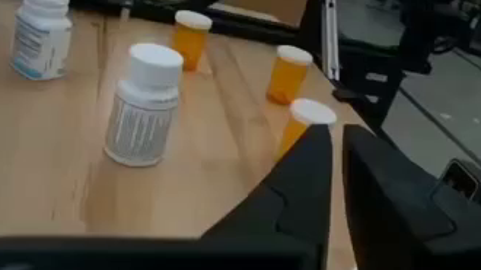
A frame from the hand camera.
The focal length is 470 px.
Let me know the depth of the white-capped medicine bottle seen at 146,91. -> Approximately 37.2 centimeters.
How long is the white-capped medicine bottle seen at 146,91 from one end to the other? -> Approximately 10.4 centimeters.
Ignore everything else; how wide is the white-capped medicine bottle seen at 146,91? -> Approximately 4.6 centimeters.
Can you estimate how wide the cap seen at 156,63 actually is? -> Approximately 3.9 centimeters.
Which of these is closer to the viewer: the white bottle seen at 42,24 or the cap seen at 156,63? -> The cap.
